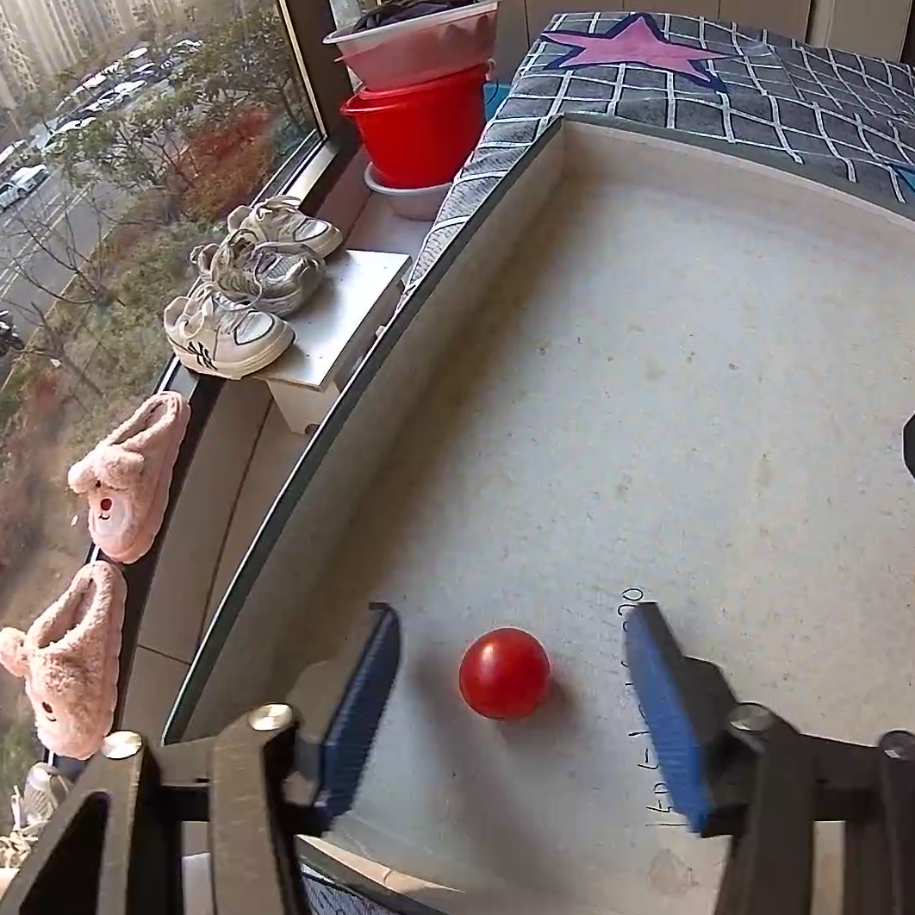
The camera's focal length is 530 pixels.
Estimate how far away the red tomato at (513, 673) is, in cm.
11.8
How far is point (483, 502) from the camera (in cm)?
15.2
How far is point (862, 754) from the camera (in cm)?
6.6
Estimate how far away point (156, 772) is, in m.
0.062
